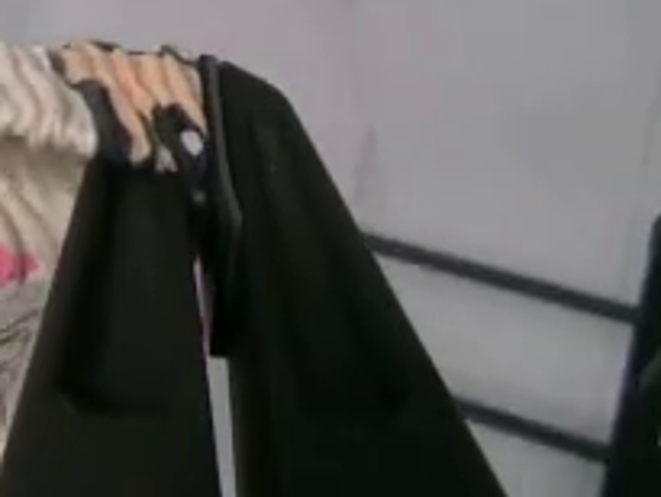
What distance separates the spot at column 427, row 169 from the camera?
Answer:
about 46.8 inches
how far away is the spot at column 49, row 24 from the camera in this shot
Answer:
about 49.5 inches
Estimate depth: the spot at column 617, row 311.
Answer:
about 44.1 inches
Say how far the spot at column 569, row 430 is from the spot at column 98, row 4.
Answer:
about 28.4 inches
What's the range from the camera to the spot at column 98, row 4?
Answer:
about 50.1 inches
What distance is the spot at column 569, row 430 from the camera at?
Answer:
about 42.4 inches
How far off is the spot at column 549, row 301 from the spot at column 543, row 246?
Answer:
about 2.4 inches
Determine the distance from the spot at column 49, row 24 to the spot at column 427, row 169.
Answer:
about 19.4 inches
